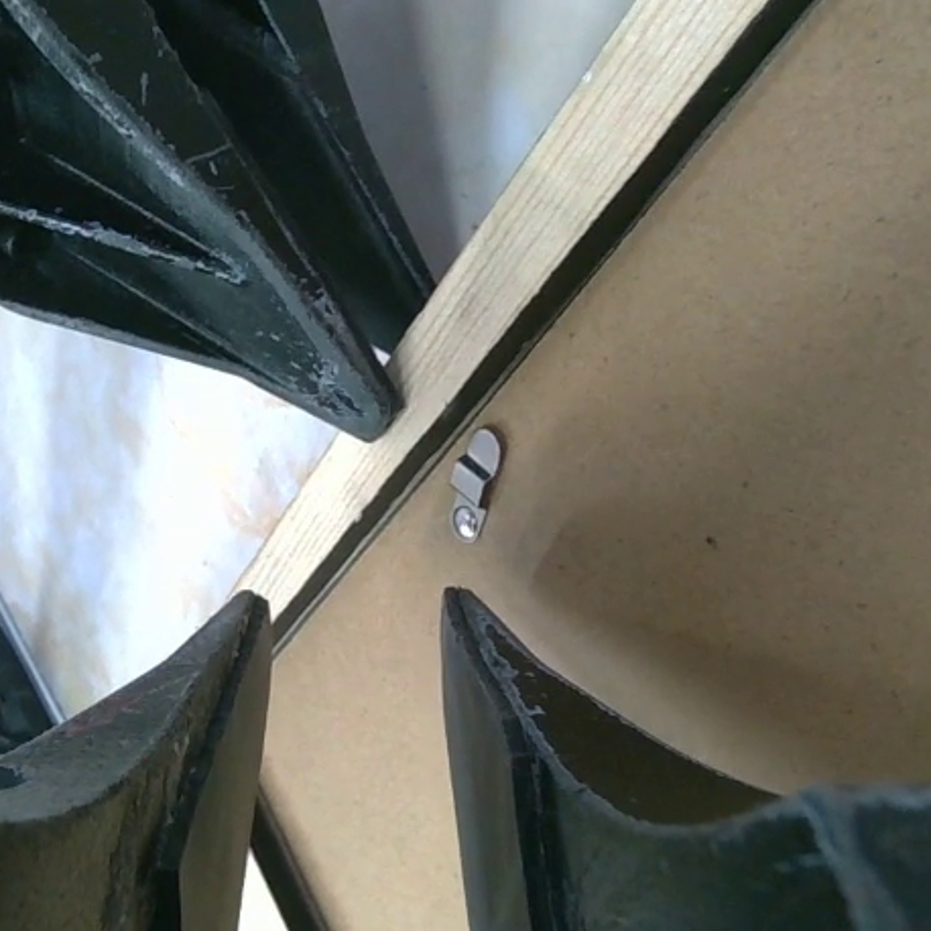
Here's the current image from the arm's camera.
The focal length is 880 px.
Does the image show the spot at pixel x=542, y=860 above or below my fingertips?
Below.
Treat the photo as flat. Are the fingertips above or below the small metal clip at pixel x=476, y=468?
Below.
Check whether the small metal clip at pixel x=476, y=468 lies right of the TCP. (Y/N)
Y.
